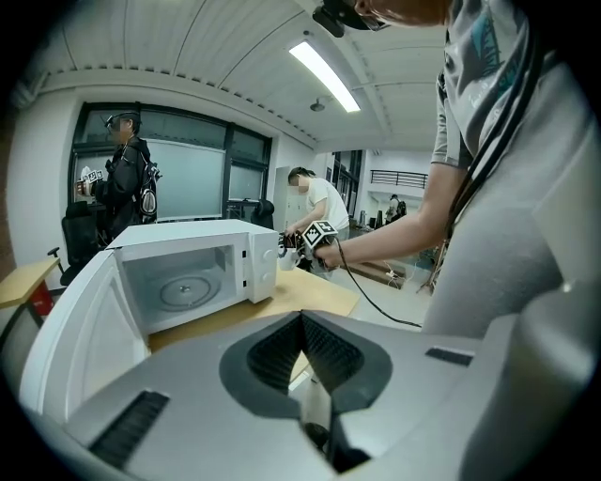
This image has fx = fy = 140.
estimated depth of point 406,299 = 1.88 m.
camera proximity the microwave at pixel 192,273 vs point 274,112 = The microwave at pixel 192,273.
greater camera distance (point 338,149, point 285,178) = Point 338,149.
Euclidean the microwave at pixel 192,273–point 338,149 = 3.66 m.
estimated depth of point 357,133 = 2.48 m.
range to point 242,148 = 2.31 m.
